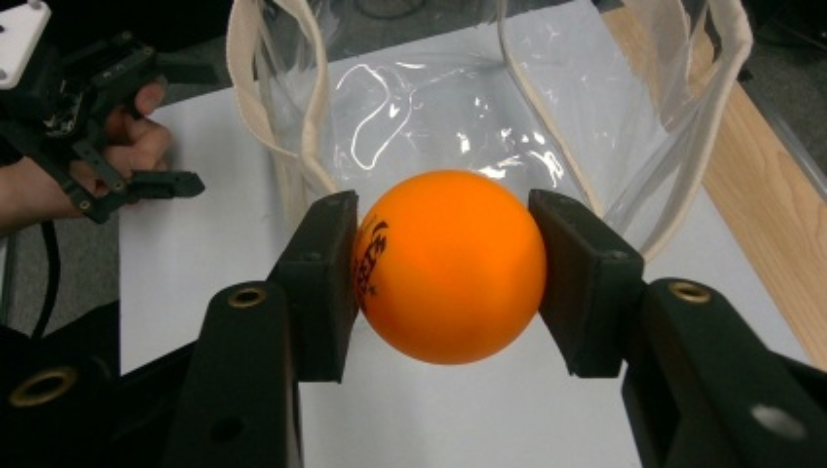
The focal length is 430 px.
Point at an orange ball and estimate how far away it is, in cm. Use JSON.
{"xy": [449, 250], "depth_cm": 8.4}
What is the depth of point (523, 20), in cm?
42.5
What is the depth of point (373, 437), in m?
0.300
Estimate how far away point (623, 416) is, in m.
0.295
